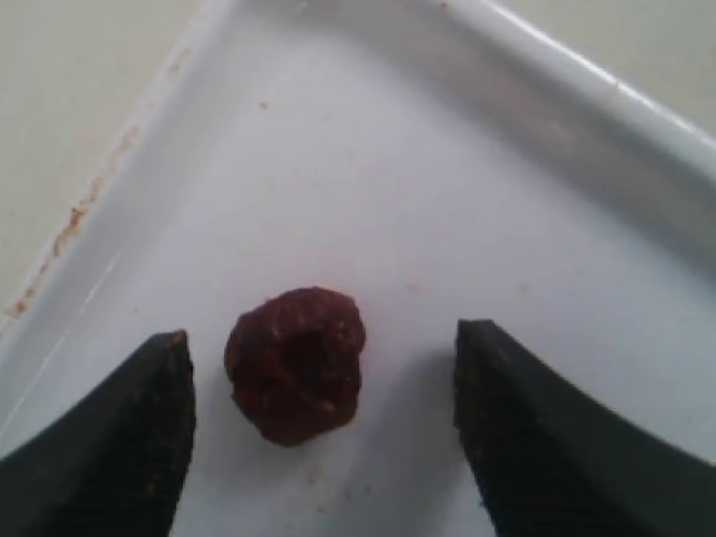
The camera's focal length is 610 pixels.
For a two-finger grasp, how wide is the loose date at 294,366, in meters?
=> That'd be about 0.028 m.
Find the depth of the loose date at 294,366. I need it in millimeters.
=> Estimated at 116 mm.
